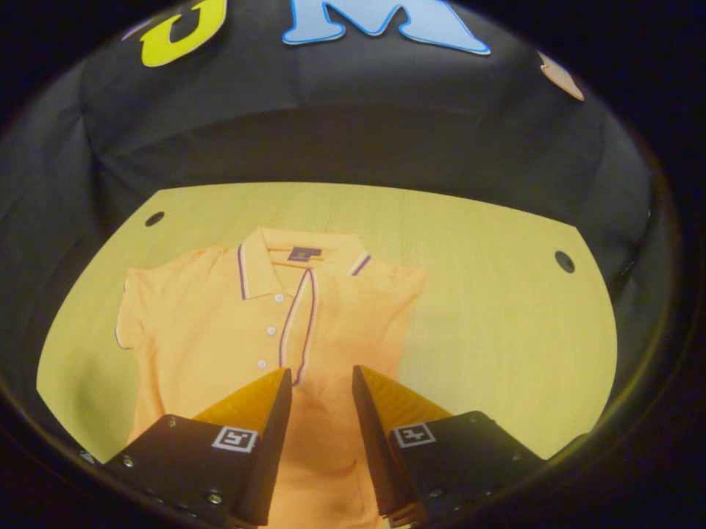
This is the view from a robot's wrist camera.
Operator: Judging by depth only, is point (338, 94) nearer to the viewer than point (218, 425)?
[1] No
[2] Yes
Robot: [1]
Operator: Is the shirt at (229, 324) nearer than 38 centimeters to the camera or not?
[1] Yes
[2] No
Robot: [1]
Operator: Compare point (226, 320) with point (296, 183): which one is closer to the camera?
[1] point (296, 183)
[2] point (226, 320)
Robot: [2]
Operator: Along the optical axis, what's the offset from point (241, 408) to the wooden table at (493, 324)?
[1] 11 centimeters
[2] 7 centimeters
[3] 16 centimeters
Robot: [3]
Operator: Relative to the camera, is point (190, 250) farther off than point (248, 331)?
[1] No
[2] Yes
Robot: [2]
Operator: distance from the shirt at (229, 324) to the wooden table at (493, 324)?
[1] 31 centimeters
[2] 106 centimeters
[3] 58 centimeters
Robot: [1]
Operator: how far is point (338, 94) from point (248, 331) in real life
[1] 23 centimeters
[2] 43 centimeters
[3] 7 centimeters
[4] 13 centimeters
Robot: [2]
